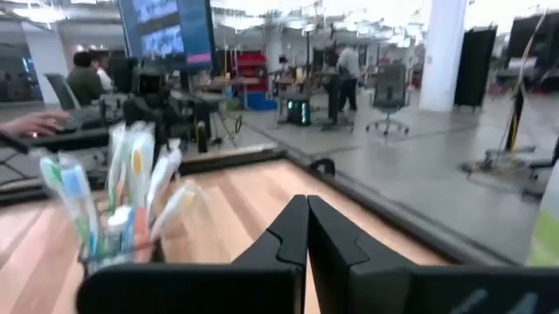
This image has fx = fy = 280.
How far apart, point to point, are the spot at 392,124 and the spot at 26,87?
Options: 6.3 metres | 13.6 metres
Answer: 6.3 metres
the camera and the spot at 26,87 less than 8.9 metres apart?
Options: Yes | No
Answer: Yes
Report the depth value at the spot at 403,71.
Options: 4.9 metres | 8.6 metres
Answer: 4.9 metres
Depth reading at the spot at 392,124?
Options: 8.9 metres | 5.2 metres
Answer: 5.2 metres
